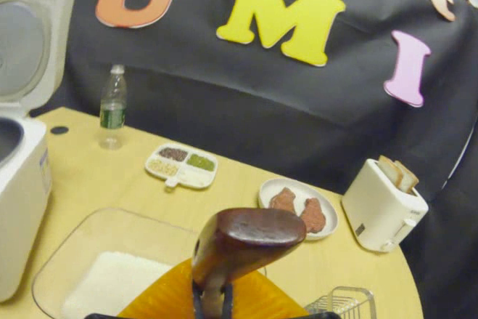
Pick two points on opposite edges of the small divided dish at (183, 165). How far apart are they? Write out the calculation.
Actual span ≈ 16.5 cm
Opposite edges: (148, 158), (213, 177)
Span in pixels = √((213 - 148)² + (177 - 158)²) = 68 px
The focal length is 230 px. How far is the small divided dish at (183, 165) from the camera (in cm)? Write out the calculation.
Distance from the camera = focal length · actual span / span in pixels = 230 · 16.5 / 68 = 55.8 cm
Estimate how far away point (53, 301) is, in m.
0.20
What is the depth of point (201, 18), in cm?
58.3
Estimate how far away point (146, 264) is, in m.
0.30
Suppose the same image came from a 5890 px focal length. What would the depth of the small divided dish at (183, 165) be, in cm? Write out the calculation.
Distance from the camera = focal length · actual span / span in pixels = 5890 · 16.5 / 68 = 1429.2 cm
